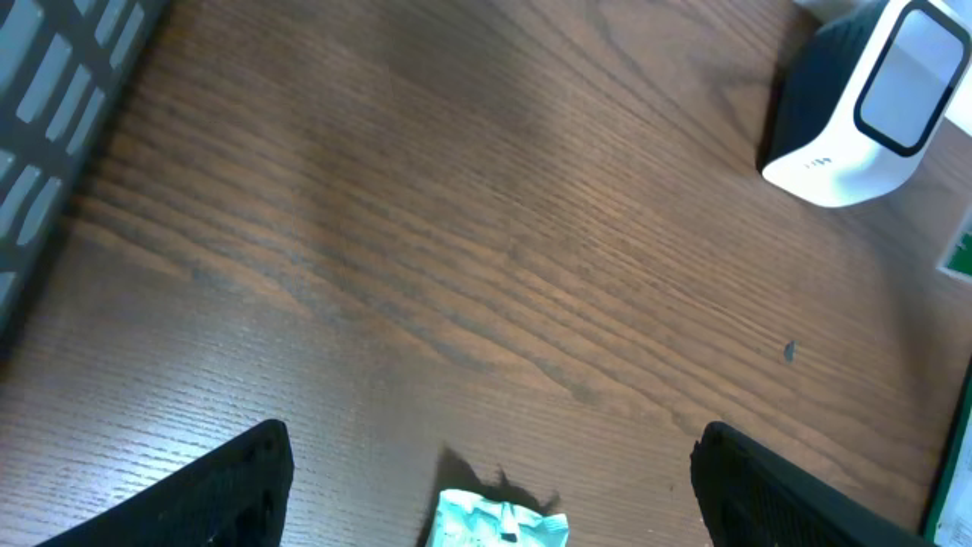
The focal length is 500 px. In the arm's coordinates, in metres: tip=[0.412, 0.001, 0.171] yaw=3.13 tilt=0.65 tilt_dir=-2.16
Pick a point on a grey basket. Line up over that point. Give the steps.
Grey basket: at (72, 40)
Going straight down, the gripper lands at: (357, 359)
Error right in the image ≈ -0.100 m
Error up in the image ≈ 0.108 m
Image right, in the arm's axes = (cos(yaw), sin(yaw)) = (cos(3.13), sin(3.13)) = (-1.000, 0.012)
Image up, in the arm's axes = (-sin(yaw), cos(yaw)) = (-0.012, -1.000)
Move = error right × image right + error up × image up = -0.100 × (-1.000, 0.012) + 0.108 × (-0.012, -1.000) = (0.099, -0.109) m
New position = tip + move = (0.412, 0.001) + (0.099, -0.109) = (0.511, -0.108) m
Length of the move = √(0.099² + (-0.109)²) = 0.147 m
Lined up before moving (within 0.02 m)? 0.147 ≥ 0.02, so no
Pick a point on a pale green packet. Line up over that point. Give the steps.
Pale green packet: at (477, 521)
Going straight down, the gripper lands at: (357, 359)
Error right in the image ≈ 0.062 m
Error up in the image ≈ -0.086 m
Image right, in the arm's axes = (cos(yaw), sin(yaw)) = (cos(3.13), sin(3.13)) = (-1.000, 0.012)
Image up, in the arm's axes = (-sin(yaw), cos(yaw)) = (-0.012, -1.000)
Move = error right × image right + error up × image up = 0.062 × (-1.000, 0.012) + (-0.086) × (-0.012, -1.000) = (-0.061, 0.087) m
New position = tip + move = (0.412, 0.001) + (-0.061, 0.087) = (0.351, 0.088) m
Length of the move = √((-0.061)² + 0.087²) = 0.106 m
Lined up before moving (within 0.02 m)? 0.106 ≥ 0.02, so no
